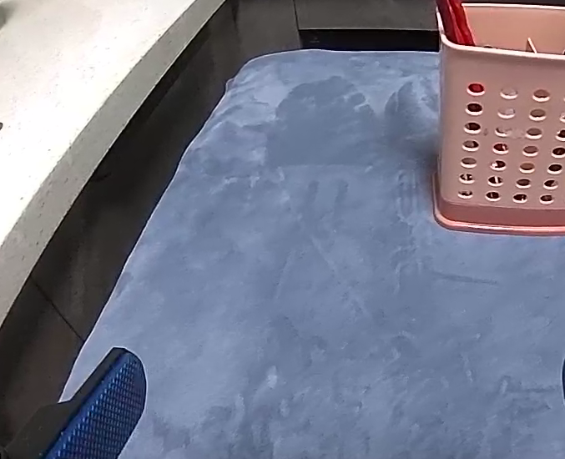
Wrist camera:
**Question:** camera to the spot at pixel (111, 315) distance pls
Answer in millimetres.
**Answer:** 354

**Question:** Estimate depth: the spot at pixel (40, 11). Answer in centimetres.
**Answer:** 66.0

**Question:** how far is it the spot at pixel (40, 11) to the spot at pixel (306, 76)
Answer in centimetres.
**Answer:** 45.5

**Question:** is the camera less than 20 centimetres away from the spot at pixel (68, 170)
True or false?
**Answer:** false

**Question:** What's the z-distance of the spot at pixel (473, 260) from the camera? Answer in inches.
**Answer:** 13.0

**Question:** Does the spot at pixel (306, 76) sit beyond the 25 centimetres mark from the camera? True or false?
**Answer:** true

